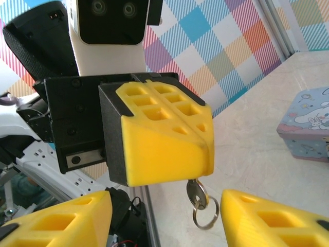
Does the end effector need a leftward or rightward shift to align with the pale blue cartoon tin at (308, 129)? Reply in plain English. Right, judging by the image.
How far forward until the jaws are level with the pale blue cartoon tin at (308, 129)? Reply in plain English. About 9.2 inches.
